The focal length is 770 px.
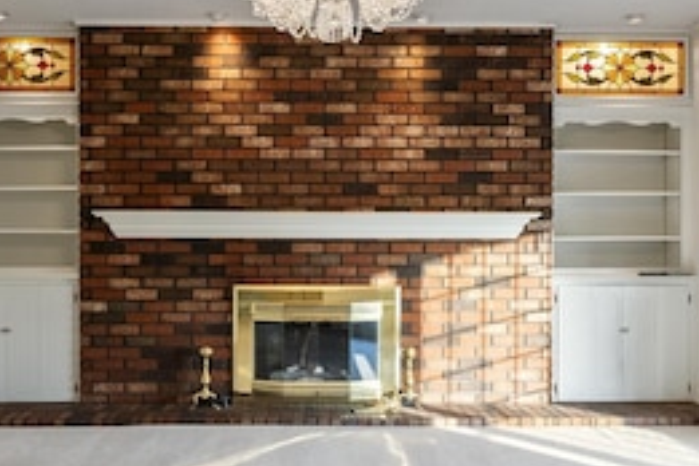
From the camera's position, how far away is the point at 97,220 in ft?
17.0

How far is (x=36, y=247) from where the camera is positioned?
5507 mm

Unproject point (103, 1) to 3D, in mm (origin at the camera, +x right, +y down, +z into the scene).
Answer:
(-1536, -1435, 4739)

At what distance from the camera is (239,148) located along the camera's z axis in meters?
5.23

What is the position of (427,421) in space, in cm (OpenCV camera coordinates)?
(48, 118, 480)

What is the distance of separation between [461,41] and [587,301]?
200 centimetres

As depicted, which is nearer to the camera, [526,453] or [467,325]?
[526,453]

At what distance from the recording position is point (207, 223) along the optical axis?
5.12m

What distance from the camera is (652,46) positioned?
5558mm

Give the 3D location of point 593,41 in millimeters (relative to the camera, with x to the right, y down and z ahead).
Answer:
(1710, -1347, 5540)

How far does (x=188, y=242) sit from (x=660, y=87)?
137 inches

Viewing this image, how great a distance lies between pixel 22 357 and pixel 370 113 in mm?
2922

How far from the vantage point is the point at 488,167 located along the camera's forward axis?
5.34 m

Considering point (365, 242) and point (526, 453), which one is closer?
point (526, 453)

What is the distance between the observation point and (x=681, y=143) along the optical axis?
5582 millimetres

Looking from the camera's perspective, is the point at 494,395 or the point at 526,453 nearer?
the point at 526,453

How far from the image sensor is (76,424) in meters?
4.69

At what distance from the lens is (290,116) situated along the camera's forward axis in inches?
207

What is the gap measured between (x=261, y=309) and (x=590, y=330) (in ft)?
7.54

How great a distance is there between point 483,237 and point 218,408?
211cm

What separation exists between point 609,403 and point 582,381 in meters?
0.23
